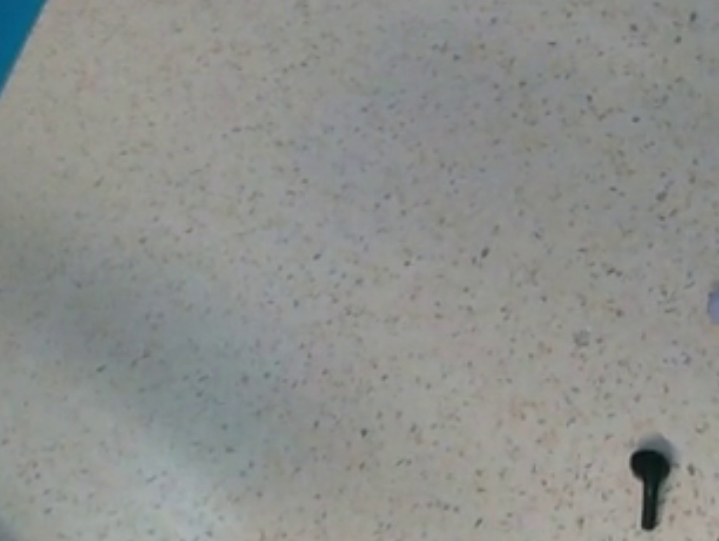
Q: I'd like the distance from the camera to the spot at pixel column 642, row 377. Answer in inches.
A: 15.2
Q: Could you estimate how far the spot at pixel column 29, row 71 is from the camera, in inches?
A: 25.4
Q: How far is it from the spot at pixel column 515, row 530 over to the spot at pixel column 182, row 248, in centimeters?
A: 25.3
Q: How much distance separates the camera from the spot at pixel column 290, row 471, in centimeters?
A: 46.6
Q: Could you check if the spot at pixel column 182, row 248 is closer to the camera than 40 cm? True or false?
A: false
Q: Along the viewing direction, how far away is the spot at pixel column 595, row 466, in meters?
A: 0.388
